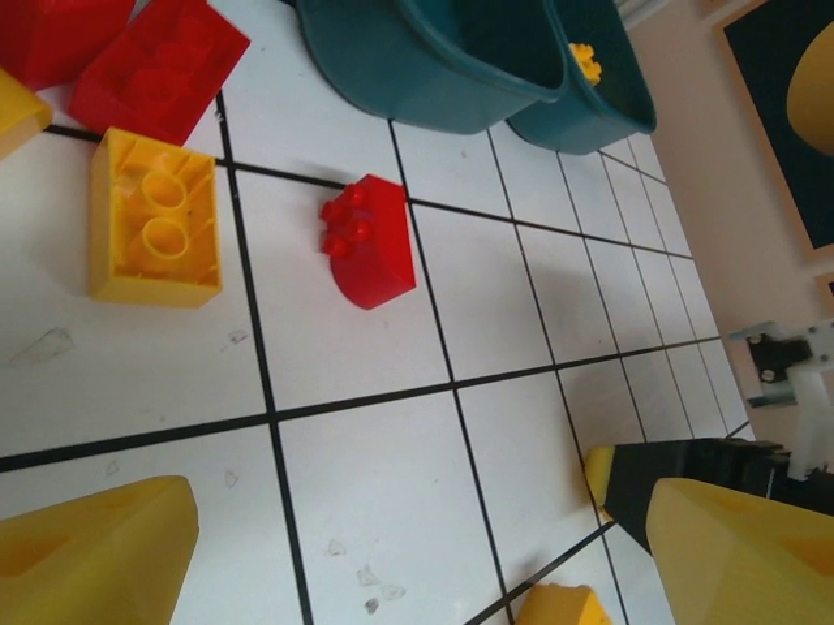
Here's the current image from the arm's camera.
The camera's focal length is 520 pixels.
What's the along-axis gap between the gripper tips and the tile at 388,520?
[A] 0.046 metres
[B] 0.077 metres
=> [B]
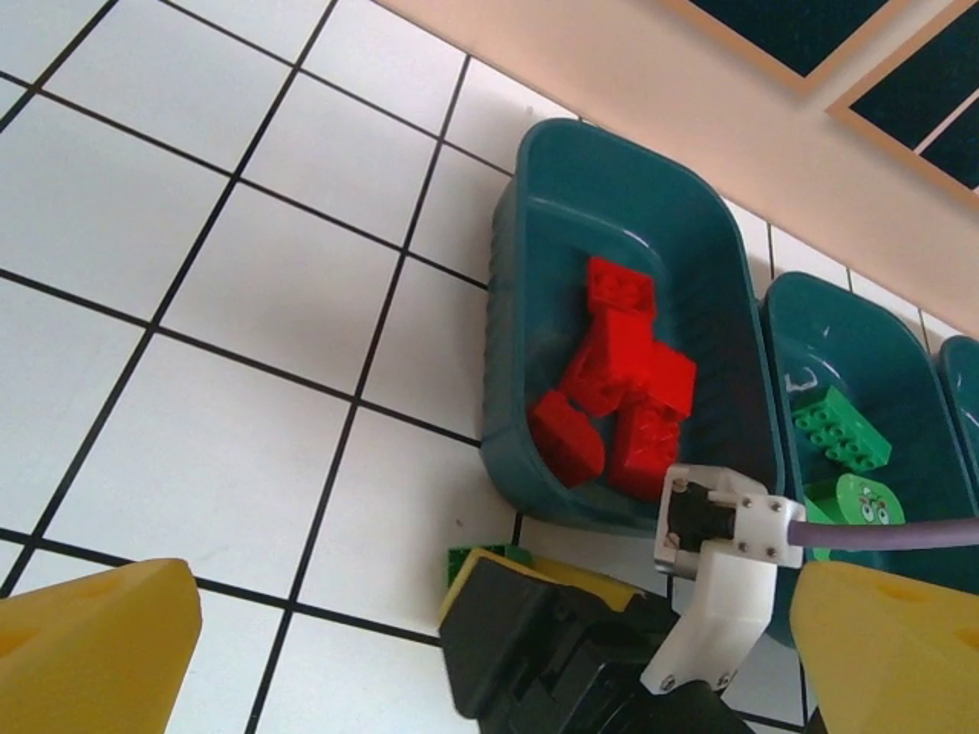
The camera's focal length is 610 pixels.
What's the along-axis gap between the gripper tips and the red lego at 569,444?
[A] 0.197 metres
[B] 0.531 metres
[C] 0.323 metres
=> [A]
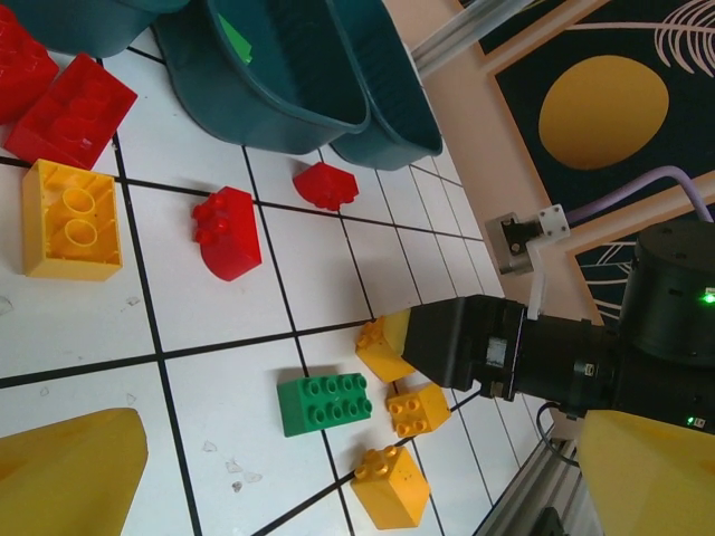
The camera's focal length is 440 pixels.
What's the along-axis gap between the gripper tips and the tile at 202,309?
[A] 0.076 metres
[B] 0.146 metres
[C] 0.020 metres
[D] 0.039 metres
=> [B]
